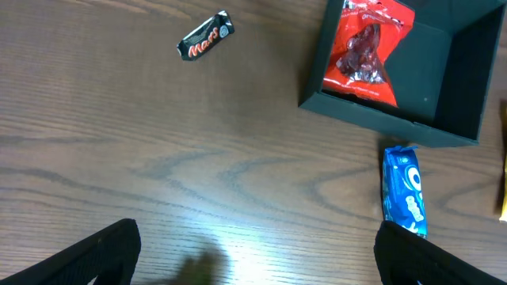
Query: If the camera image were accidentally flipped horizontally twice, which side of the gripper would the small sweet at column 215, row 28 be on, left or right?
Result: left
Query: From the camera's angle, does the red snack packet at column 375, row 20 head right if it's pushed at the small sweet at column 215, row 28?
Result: no
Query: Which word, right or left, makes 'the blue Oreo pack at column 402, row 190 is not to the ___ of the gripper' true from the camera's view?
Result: left
